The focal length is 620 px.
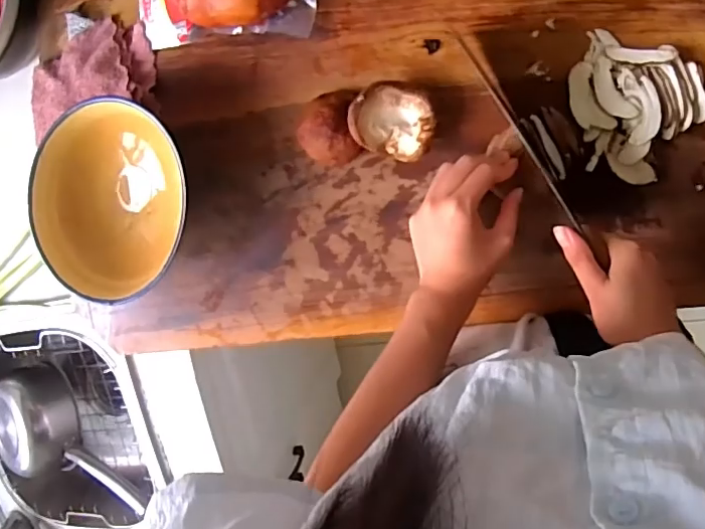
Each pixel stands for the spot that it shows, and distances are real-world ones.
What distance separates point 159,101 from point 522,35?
1.078 ft

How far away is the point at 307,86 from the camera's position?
20.38 inches

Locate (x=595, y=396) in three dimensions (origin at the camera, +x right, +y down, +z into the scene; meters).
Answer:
(0.110, 0.060, 0.263)

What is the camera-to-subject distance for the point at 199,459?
69.8 cm

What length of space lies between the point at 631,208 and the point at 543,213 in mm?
75

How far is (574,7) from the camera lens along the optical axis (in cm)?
45.8

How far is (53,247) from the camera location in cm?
53.4

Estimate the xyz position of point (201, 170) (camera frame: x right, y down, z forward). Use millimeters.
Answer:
(-142, -88, 560)

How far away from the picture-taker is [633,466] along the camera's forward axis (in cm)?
20.8

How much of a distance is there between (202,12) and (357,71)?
14.2 cm

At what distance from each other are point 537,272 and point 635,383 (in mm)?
249

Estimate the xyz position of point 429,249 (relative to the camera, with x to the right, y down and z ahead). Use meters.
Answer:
(0.058, -0.012, 0.469)

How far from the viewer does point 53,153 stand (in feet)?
1.643

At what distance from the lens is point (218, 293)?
578mm

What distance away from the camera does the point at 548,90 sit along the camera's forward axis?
18.82 inches

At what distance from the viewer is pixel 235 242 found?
22.20 inches
